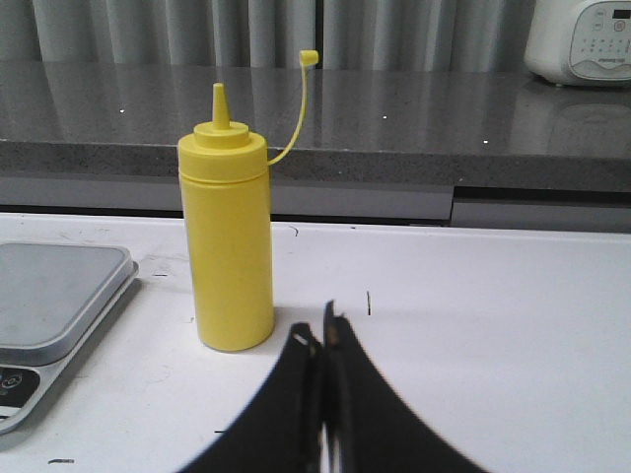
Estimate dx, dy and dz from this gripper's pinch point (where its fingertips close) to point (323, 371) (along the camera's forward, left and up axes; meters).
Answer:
(-0.026, 0.001, 0.005)

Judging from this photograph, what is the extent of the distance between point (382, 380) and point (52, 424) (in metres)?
0.318

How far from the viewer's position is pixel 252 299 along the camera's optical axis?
0.374 meters

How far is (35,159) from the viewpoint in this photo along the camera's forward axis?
0.584 metres

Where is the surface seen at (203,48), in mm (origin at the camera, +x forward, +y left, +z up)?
(1018, 227, 368)

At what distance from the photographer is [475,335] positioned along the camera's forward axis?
0.411 metres

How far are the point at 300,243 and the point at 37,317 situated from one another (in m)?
0.273

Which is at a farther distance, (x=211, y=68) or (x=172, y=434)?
(x=211, y=68)

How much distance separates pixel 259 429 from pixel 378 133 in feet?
1.896

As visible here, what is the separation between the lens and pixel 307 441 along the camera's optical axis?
0.068 meters

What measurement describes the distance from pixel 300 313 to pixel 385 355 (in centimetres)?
8.9

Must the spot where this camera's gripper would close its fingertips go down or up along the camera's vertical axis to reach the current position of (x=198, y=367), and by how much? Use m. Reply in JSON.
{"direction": "down", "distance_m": 0.077}

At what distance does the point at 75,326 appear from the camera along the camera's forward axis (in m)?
0.362

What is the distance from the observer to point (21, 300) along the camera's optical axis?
0.387m

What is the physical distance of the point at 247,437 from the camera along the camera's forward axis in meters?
0.069

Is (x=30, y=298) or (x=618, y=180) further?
(x=618, y=180)

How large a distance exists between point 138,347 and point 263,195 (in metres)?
0.167

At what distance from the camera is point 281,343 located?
400 millimetres

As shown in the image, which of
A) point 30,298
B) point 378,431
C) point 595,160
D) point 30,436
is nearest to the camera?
point 378,431

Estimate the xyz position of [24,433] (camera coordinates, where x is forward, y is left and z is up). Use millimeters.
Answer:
(316, 187, -135)

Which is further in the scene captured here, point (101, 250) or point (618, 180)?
point (618, 180)

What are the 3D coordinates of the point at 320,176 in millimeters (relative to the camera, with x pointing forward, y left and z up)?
(573, -10, 57)

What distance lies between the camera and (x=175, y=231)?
22.85 inches

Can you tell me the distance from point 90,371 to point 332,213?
0.334 metres

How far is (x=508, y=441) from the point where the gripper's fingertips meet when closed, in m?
0.256

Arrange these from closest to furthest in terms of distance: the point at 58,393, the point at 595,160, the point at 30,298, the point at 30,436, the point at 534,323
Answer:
the point at 30,436
the point at 58,393
the point at 30,298
the point at 534,323
the point at 595,160

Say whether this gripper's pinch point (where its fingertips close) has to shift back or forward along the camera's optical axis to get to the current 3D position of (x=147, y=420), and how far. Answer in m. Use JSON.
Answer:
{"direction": "forward", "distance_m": 0.212}
